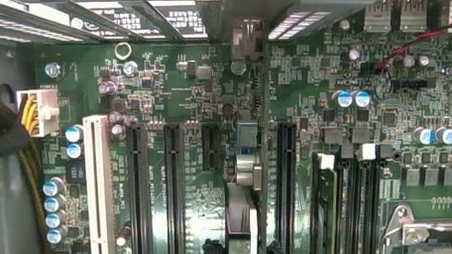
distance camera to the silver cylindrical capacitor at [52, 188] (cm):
21.3
